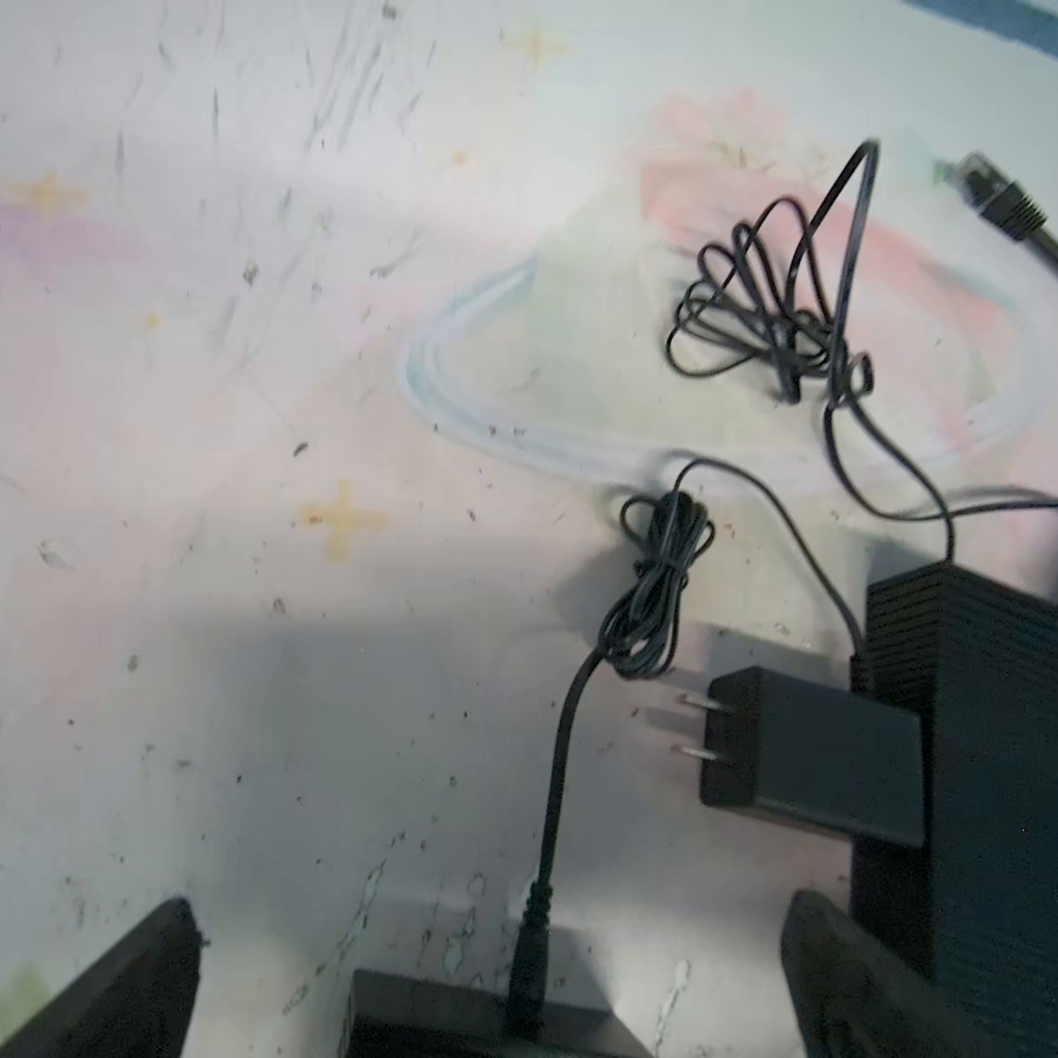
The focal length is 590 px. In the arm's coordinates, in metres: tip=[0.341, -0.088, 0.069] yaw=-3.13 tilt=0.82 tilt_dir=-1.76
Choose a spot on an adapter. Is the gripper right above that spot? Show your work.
Adapter: pixel (811, 755)
Going straight down, the gripper lands at: (428, 877)
Gap right in the picture ≈ 0.095 m
Gap up in the picture ≈ 0.028 m
Picture right, in the arm's axes = (cos(yaw), sin(yaw)) = (cos(-3.13), sin(-3.13)) = (-1.000, -0.012)
Picture up, in the arm's axes = (-sin(yaw), cos(yaw)) = (0.012, -1.000)
Move = gap right · picture right + gap up · picture up = 0.095 · (-1.000, -0.012) + 0.028 · (0.012, -1.000) = (-0.095, -0.029) m
Target = tip + move = (0.341, -0.088) + (-0.095, -0.029) = (0.246, -0.117) m
Length of the move = √((-0.095)² + (-0.029)²) = 0.099 m
Lined up (within 0.02 m)? 0.099 ≥ 0.02, so no
